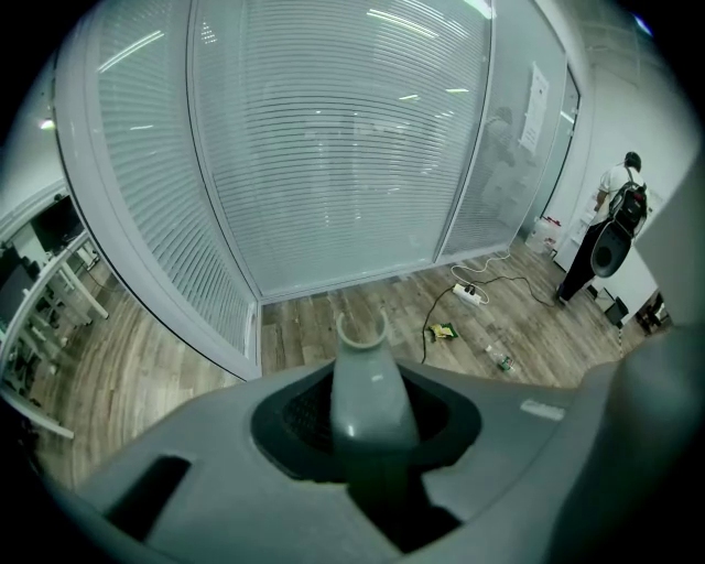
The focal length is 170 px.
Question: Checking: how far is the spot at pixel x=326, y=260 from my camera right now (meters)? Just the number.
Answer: 1.000

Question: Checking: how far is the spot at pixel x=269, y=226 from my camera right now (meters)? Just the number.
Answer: 0.736

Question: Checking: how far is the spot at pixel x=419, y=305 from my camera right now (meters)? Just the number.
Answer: 1.058

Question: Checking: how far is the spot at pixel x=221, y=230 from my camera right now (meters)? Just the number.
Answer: 0.624

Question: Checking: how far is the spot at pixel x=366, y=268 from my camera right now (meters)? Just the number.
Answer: 1.161

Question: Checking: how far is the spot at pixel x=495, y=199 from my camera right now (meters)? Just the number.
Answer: 1.099

